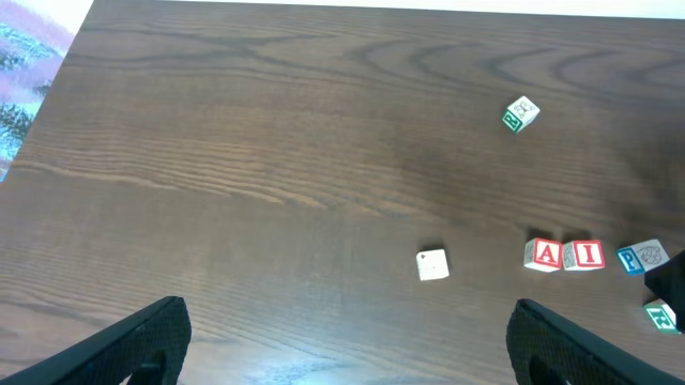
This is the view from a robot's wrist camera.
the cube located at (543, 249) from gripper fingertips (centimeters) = 37.3
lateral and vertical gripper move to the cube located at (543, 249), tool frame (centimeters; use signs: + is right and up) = (22.4, -15.8)
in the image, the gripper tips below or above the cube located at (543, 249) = below
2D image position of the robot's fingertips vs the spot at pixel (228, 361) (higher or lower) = higher
